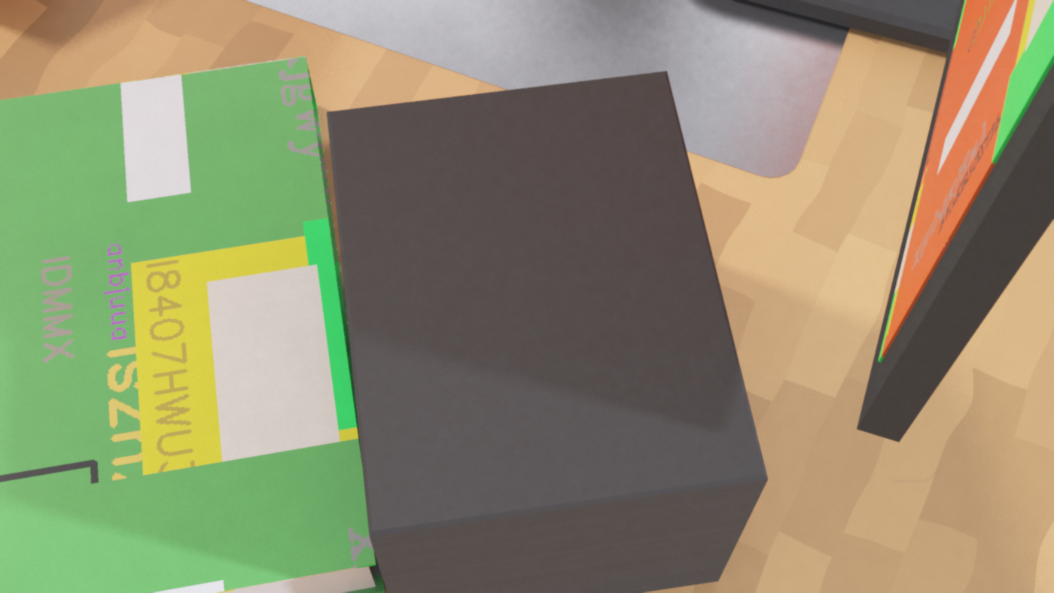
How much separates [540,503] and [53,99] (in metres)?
0.192

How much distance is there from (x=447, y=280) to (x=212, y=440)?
0.078 m

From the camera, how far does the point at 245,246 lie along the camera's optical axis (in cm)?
34.2

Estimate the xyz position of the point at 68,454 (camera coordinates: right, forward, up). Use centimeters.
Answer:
(-10.8, 31.6, -3.7)

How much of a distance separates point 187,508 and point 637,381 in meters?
0.113

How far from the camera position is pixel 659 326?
0.905ft

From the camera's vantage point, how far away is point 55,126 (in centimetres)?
35.9

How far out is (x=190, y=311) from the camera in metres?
0.333

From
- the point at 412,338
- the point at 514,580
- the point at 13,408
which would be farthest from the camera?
the point at 13,408

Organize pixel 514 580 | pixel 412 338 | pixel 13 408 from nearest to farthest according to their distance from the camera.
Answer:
pixel 412 338, pixel 514 580, pixel 13 408

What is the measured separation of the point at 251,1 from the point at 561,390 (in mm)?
200

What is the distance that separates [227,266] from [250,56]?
0.089 metres

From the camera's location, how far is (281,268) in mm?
339

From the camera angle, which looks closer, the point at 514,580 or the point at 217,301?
the point at 514,580

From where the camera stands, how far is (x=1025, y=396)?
35.1 cm

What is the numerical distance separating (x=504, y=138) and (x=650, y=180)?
0.034 m

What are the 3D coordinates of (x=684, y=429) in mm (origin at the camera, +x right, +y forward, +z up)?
(31, 265, -26)

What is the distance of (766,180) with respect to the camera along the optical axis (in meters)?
0.381

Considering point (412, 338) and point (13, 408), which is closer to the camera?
point (412, 338)

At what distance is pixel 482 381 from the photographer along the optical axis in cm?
27.0

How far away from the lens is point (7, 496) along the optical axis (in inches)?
12.24

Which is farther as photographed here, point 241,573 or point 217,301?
point 217,301

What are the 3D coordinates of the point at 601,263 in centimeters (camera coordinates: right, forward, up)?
(1.6, 28.3, 0.7)
